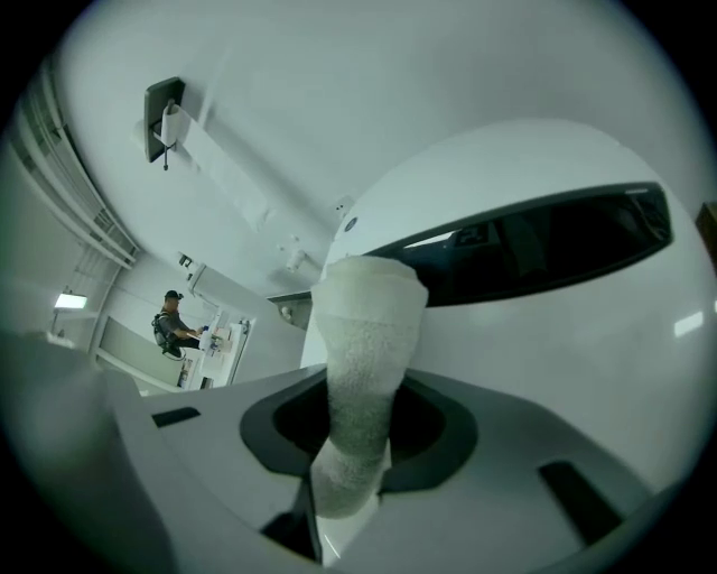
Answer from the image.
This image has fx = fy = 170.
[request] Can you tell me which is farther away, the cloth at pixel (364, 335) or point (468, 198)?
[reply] That would be point (468, 198).
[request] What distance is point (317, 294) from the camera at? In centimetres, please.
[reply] 8.2cm.
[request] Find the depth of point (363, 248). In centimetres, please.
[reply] 15.5cm or so.
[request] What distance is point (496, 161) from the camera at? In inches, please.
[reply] It's about 3.8in away.
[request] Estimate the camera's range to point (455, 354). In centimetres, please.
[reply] That's 9.1cm.
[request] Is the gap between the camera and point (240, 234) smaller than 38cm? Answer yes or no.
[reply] no
